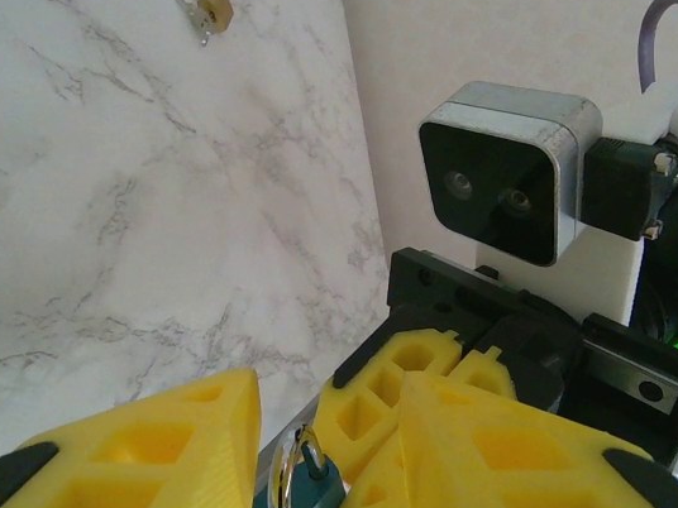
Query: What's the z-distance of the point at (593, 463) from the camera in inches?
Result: 2.5 inches.
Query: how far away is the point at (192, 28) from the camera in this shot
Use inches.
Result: 12.4 inches.
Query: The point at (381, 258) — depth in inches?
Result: 27.7 inches.
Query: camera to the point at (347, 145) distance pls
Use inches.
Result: 24.6 inches.
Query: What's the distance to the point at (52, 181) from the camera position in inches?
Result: 7.8 inches.
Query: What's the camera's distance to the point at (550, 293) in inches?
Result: 6.5 inches.
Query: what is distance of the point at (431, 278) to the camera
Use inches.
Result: 6.9 inches.
